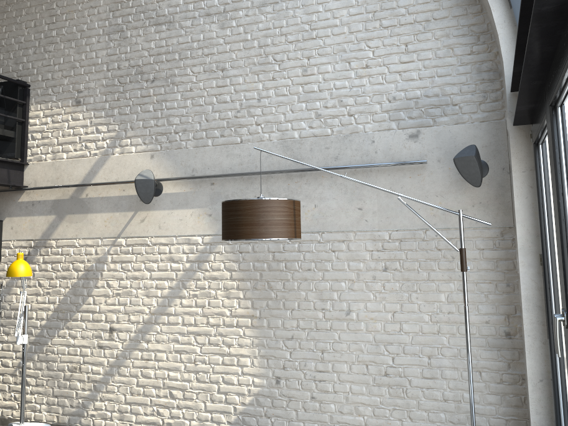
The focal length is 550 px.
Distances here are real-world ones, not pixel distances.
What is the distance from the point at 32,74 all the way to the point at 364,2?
3533mm

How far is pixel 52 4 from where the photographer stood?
562 cm

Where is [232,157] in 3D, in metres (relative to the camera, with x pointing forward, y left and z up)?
(4.80, 0.45, 0.49)

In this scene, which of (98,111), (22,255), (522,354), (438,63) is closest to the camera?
(522,354)

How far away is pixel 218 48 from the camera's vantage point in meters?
4.90

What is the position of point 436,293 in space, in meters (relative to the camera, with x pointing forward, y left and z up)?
(4.15, -1.13, -0.59)

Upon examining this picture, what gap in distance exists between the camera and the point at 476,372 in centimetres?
403

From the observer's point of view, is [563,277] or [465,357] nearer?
[563,277]

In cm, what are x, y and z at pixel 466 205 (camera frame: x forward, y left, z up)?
(409, -135, 6)

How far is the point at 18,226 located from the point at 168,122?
6.48 feet

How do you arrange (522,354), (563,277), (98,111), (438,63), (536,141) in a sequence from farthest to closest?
1. (98,111)
2. (438,63)
3. (522,354)
4. (536,141)
5. (563,277)

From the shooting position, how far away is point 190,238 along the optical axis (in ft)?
16.1

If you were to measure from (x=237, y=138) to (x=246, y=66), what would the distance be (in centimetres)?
65

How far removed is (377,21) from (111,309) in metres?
3.48

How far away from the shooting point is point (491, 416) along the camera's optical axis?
3985 millimetres

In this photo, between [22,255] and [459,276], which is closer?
[459,276]

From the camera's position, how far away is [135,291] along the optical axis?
5.08 meters

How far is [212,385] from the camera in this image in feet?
15.6

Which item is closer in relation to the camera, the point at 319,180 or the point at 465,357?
the point at 465,357

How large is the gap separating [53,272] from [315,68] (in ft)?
10.5

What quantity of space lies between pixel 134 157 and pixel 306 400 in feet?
8.67

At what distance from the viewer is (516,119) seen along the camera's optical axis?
349cm

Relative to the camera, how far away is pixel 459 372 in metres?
4.07
